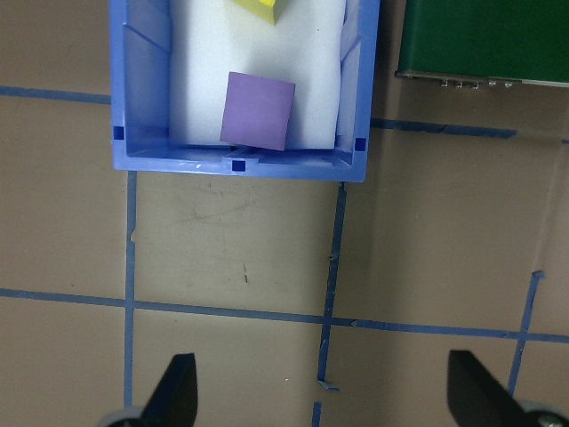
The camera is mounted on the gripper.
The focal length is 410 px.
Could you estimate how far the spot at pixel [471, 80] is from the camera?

15.0 inches

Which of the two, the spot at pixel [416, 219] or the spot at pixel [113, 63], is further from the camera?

The spot at pixel [416, 219]

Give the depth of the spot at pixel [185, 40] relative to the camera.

16.2 inches

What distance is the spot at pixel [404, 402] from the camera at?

20.8 inches

